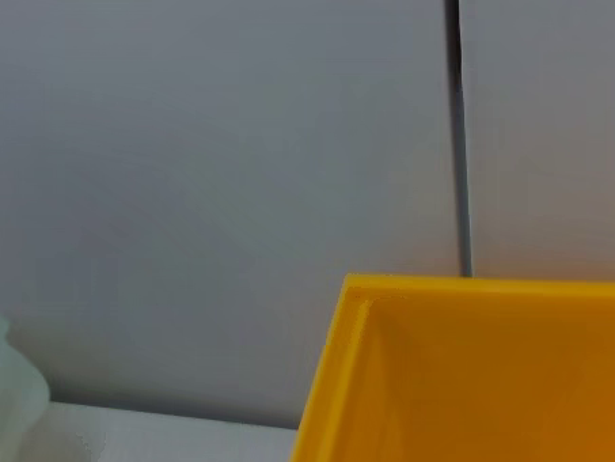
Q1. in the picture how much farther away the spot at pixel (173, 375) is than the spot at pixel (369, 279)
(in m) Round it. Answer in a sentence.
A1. The camera's distance to the spot at pixel (173, 375) is greater than its distance to the spot at pixel (369, 279) by 0.11 m.

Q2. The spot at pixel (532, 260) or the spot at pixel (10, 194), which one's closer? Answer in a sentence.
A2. For the spot at pixel (10, 194) versus the spot at pixel (532, 260), closer to the camera is the spot at pixel (532, 260).

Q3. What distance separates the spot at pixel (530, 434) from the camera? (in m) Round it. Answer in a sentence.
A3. The distance between the camera and the spot at pixel (530, 434) comes out to 0.34 m.

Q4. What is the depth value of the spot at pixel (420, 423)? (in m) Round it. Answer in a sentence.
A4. The spot at pixel (420, 423) appears at a camera distance of 0.35 m.

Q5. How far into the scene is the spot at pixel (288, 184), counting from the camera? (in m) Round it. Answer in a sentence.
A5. Relative to the camera, the spot at pixel (288, 184) sits at a depth of 0.34 m.

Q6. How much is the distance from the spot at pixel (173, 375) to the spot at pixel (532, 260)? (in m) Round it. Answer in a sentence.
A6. The vector from the spot at pixel (173, 375) to the spot at pixel (532, 260) has a length of 0.20 m.

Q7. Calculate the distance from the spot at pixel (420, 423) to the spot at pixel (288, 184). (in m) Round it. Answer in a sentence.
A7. The actual distance between the spot at pixel (420, 423) and the spot at pixel (288, 184) is close to 0.12 m.

